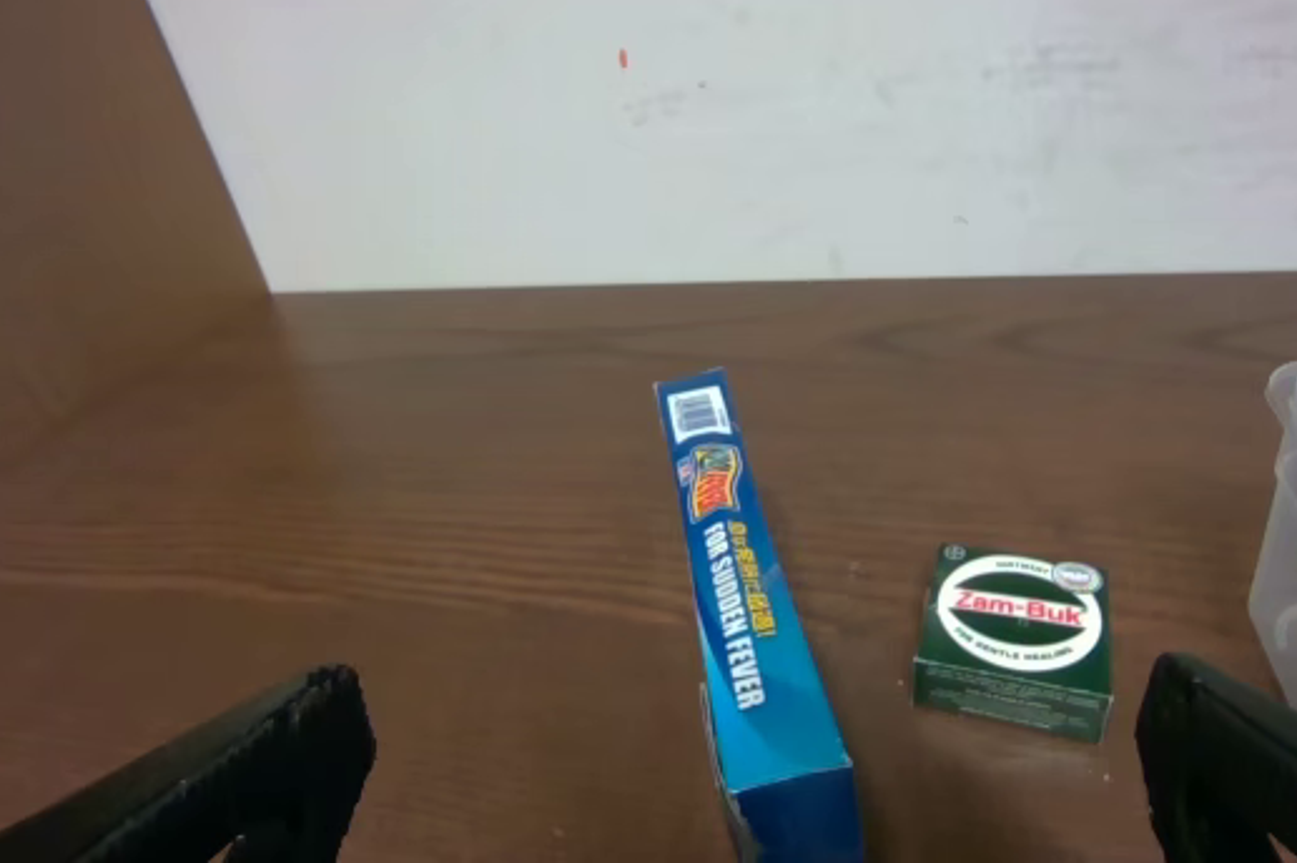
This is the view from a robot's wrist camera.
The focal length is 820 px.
Q1. check: width of the green Zam-Buk box @ <1014, 648> < 1 inch?
A1. no

Q2. Which one is less deep in the scene, the blue box @ <781, 758> or the green Zam-Buk box @ <1014, 648>?
A2. the blue box

Q3. Distance of the green Zam-Buk box @ <1014, 648> relative to the blue box @ <781, 758>?
A3. 6 inches

